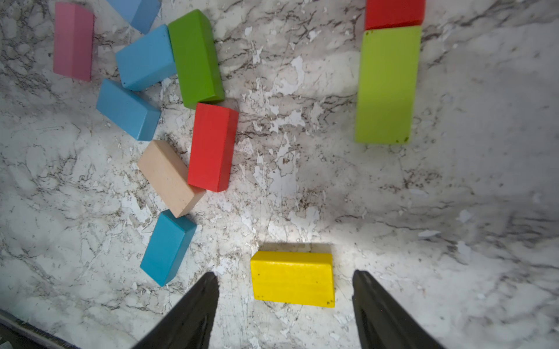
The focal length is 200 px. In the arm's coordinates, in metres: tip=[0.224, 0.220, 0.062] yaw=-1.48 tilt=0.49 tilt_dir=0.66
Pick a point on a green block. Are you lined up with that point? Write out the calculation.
Green block: pixel (391, 46)
Spot straight below the gripper: (302, 239)
Offset right in the picture ≈ 0.052 m
Offset up in the picture ≈ 0.118 m
Picture right, in the arm's axes = (cos(yaw), sin(yaw)) = (cos(-1.48), sin(-1.48)) = (0.091, -0.996)
Picture up, in the arm's axes = (-sin(yaw), cos(yaw)) = (0.996, 0.091)
Move = offset right × picture right + offset up × picture up = 0.052 × (0.091, -0.996) + 0.118 × (0.996, 0.091) = (0.122, -0.041) m
Target = tip + move = (0.224, 0.220) + (0.122, -0.041) = (0.346, 0.179) m
Distance to move = √(0.122² + (-0.041)²) = 0.129 m
Lined up (within 0.02 m)? 0.129 ≥ 0.02, so no
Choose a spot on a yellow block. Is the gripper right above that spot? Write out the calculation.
Yellow block: pixel (292, 277)
Spot straight below the gripper: (302, 239)
Offset right in the picture ≈ -0.005 m
Offset up in the picture ≈ -0.021 m
Picture right, in the arm's axes = (cos(yaw), sin(yaw)) = (cos(-1.48), sin(-1.48)) = (0.091, -0.996)
Picture up, in the arm's axes = (-sin(yaw), cos(yaw)) = (0.996, 0.091)
Move = offset right × picture right + offset up × picture up = -0.005 × (0.091, -0.996) + (-0.021) × (0.996, 0.091) = (-0.021, 0.003) m
Target = tip + move = (0.224, 0.220) + (-0.021, 0.003) = (0.203, 0.223) m
Distance to move = √((-0.021)² + 0.003²) = 0.021 m
Lined up (within 0.02 m)? 0.021 ≥ 0.02, so no
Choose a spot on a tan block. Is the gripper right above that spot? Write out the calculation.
Tan block: pixel (162, 166)
Spot straight below the gripper: (302, 239)
Offset right in the picture ≈ -0.118 m
Offset up in the picture ≈ 0.052 m
Picture right, in the arm's axes = (cos(yaw), sin(yaw)) = (cos(-1.48), sin(-1.48)) = (0.091, -0.996)
Picture up, in the arm's axes = (-sin(yaw), cos(yaw)) = (0.996, 0.091)
Move = offset right × picture right + offset up × picture up = -0.118 × (0.091, -0.996) + 0.052 × (0.996, 0.091) = (0.041, 0.122) m
Target = tip + move = (0.224, 0.220) + (0.041, 0.122) = (0.265, 0.342) m
Distance to move = √(0.041² + 0.122²) = 0.129 m
Lined up (within 0.02 m)? 0.129 ≥ 0.02, so no
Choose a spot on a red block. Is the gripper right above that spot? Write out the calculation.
Red block: pixel (214, 132)
Spot straight below the gripper: (302, 239)
Offset right in the picture ≈ -0.065 m
Offset up in the picture ≈ 0.076 m
Picture right, in the arm's axes = (cos(yaw), sin(yaw)) = (cos(-1.48), sin(-1.48)) = (0.091, -0.996)
Picture up, in the arm's axes = (-sin(yaw), cos(yaw)) = (0.996, 0.091)
Move = offset right × picture right + offset up × picture up = -0.065 × (0.091, -0.996) + 0.076 × (0.996, 0.091) = (0.070, 0.072) m
Target = tip + move = (0.224, 0.220) + (0.070, 0.072) = (0.294, 0.292) m
Distance to move = √(0.070² + 0.072²) = 0.100 m
Lined up (within 0.02 m)? 0.100 ≥ 0.02, so no
